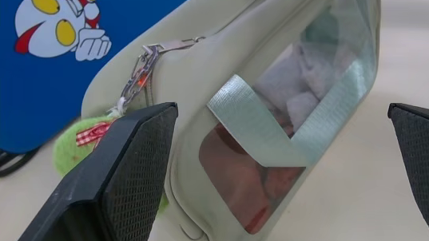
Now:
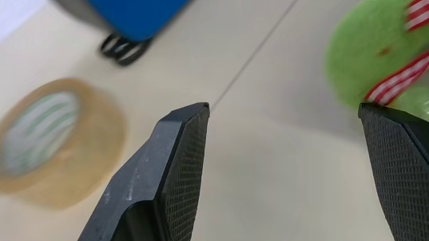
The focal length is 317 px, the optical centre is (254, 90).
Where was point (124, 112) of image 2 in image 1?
out of view
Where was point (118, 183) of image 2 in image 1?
on the gripper
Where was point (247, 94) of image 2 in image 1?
hidden
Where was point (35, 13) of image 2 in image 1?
out of view
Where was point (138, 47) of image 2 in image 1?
[20, 157]
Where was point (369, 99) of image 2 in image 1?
on the gripper
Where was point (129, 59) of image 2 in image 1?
[9, 169]
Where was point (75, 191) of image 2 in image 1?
out of view
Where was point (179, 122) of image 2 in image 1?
on the gripper
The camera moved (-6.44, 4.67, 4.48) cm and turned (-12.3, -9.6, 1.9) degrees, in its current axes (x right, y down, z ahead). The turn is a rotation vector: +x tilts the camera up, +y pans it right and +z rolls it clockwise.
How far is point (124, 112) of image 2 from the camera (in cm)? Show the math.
Match in image 1: out of view, so can't triangulate
Depth by eye ≈ 29.9 cm
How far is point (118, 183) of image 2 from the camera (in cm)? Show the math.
Match in image 1: it moves with the camera, so can't triangulate
Depth by eye ≈ 6.2 cm
